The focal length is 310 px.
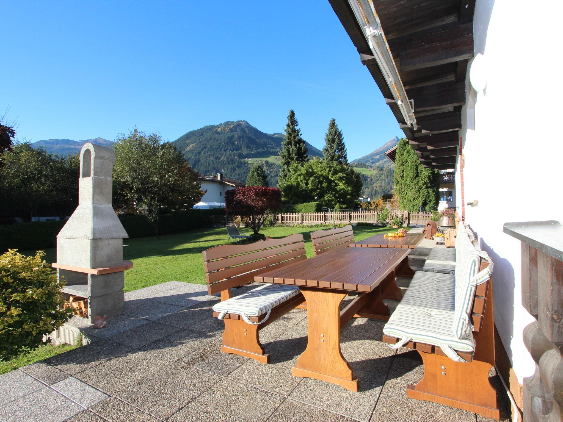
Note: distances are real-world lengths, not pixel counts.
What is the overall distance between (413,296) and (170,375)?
202 centimetres

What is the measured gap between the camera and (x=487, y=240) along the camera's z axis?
3.18 m

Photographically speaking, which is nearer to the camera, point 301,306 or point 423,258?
point 301,306

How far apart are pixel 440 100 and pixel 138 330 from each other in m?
4.83

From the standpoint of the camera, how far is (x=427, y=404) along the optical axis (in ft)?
6.34

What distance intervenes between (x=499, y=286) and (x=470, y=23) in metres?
2.63

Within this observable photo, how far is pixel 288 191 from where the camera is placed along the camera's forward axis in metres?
31.9

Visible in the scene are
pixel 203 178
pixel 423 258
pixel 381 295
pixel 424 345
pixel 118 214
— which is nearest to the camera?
pixel 424 345

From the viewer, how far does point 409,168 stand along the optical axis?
72.2 feet

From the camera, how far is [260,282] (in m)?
2.47

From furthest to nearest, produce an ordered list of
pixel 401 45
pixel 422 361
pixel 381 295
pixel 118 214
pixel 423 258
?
1. pixel 118 214
2. pixel 423 258
3. pixel 381 295
4. pixel 401 45
5. pixel 422 361

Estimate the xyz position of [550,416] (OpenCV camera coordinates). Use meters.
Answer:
(0.86, 0.66, 0.99)

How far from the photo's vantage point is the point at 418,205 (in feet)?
70.5

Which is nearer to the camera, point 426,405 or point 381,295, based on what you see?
point 426,405

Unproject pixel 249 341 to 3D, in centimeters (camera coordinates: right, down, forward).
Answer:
(-27, 110, 261)

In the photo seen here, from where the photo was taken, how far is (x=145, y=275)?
7.08m

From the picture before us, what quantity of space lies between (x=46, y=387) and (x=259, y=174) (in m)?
45.0

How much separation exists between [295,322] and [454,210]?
11.8 metres

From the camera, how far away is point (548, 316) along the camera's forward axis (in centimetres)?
96

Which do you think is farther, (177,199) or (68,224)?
(177,199)

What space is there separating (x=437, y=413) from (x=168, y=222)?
2156cm

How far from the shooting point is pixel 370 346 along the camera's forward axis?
279cm

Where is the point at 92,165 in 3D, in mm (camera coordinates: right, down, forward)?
(-2206, -533, 3600)
